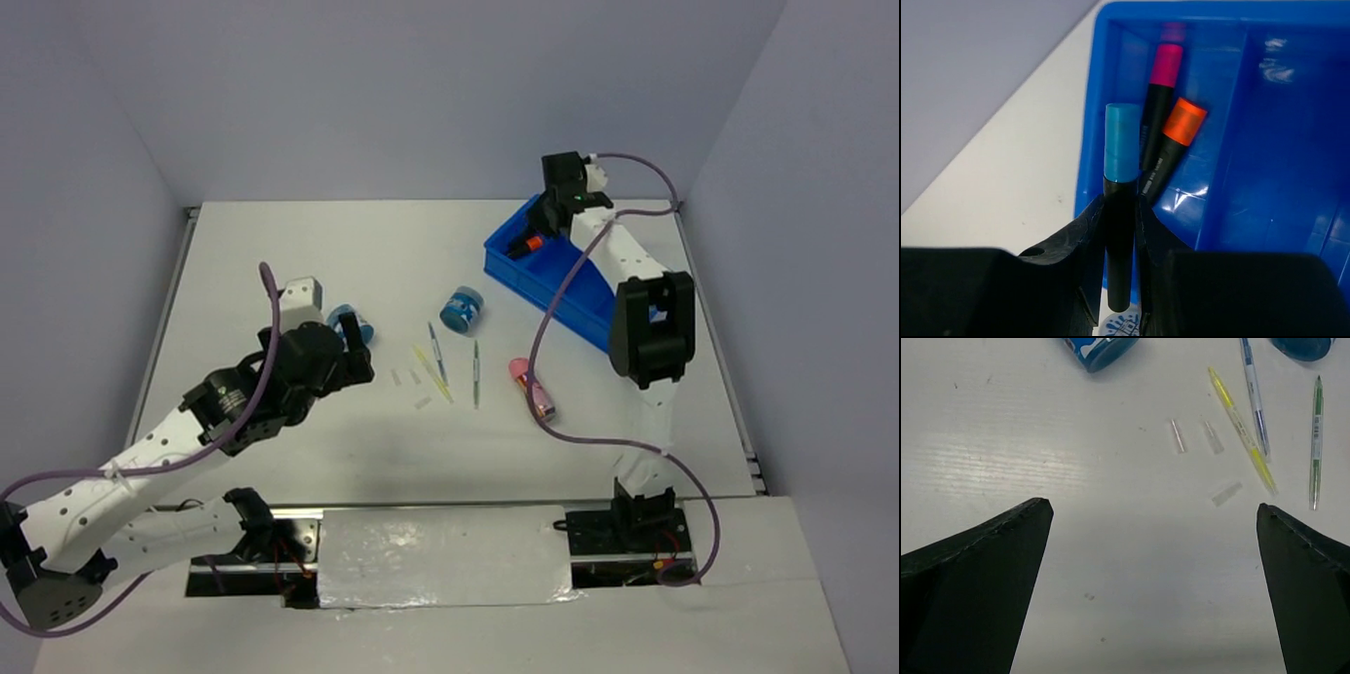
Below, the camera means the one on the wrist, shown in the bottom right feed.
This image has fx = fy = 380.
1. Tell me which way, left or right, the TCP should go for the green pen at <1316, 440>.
Pretty sure it's right.
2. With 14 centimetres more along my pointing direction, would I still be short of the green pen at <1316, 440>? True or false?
True
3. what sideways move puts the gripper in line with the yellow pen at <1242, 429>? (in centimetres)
From here, 8.0 centimetres to the right.
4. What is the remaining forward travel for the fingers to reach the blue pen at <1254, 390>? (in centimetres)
That'd be 22.7 centimetres.
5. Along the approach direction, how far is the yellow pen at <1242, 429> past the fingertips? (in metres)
Close to 0.191 metres.
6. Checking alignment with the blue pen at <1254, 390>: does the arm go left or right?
Confirmed: right.
